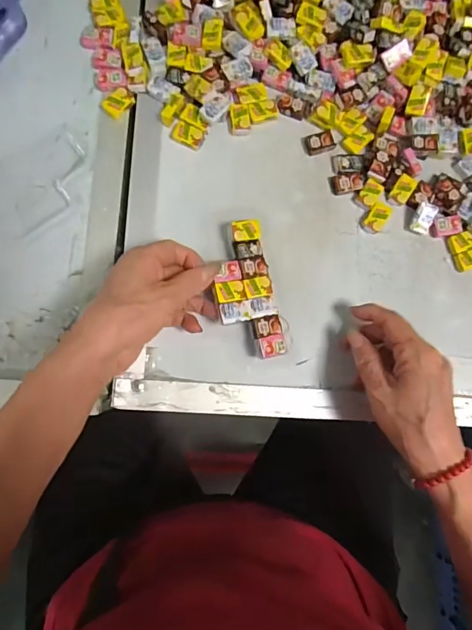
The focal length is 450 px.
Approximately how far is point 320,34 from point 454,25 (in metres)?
0.130

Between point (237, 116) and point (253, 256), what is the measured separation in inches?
5.16

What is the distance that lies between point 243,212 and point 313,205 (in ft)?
0.210

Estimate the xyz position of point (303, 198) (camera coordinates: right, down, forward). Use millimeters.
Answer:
(61, -105, 405)

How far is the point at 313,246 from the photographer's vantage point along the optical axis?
401 millimetres

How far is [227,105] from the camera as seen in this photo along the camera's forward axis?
1.303 feet

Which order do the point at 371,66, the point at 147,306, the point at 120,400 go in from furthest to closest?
the point at 371,66, the point at 120,400, the point at 147,306

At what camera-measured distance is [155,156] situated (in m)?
0.401

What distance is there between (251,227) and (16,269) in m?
0.202

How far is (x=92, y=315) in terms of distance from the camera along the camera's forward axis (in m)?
0.297

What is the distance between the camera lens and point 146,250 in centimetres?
35.1

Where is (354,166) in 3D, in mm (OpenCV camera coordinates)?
(108, -135, 409)

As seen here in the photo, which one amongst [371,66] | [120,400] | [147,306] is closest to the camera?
[147,306]

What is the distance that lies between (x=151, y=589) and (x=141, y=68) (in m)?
0.413

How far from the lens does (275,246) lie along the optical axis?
0.397m

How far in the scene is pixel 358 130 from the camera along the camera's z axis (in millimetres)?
414

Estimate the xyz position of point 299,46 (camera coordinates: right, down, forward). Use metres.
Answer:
(0.057, -0.241, 0.403)

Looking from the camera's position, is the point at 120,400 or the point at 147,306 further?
the point at 120,400

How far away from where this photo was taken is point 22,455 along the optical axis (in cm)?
26.6

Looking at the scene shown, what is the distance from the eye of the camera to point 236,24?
1.315 ft

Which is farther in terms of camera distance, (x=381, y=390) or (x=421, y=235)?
(x=421, y=235)

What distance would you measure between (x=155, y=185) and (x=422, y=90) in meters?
0.254
